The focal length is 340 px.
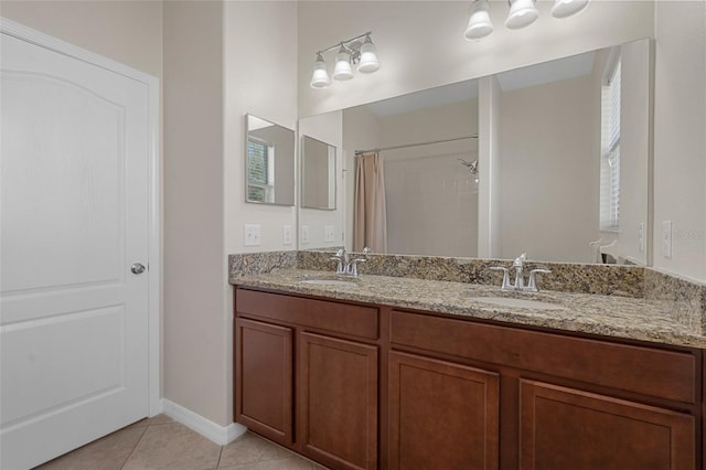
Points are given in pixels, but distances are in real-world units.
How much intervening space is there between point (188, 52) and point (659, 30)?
233 centimetres

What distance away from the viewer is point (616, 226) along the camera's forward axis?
1.50 meters

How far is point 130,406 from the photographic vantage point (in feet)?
6.72

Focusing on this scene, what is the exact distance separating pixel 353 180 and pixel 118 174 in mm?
1393

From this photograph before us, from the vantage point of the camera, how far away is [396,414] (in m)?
1.35

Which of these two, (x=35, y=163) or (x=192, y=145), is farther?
(x=192, y=145)

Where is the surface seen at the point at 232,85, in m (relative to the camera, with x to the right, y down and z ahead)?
(-0.68, -0.84, 1.92)

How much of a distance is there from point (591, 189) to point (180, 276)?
227 centimetres

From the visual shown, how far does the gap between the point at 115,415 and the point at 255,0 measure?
2580 millimetres

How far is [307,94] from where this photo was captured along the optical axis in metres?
2.35

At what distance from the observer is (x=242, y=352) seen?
74.0 inches

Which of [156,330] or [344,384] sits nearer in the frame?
[344,384]

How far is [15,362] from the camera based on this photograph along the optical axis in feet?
5.29

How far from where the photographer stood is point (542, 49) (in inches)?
62.8

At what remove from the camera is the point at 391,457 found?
137 cm

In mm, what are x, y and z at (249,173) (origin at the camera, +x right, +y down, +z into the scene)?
(-608, -361, 2006)

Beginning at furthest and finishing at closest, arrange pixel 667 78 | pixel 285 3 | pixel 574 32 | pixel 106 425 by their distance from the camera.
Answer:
1. pixel 285 3
2. pixel 106 425
3. pixel 574 32
4. pixel 667 78

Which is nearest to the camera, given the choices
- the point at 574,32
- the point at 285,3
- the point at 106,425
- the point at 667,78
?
the point at 667,78

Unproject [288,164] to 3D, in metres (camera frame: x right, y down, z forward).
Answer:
(-0.44, -0.47, 2.31)

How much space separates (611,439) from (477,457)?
412 mm

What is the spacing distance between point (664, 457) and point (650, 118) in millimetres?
1190

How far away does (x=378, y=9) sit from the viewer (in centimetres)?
207

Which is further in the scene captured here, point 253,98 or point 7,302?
point 253,98
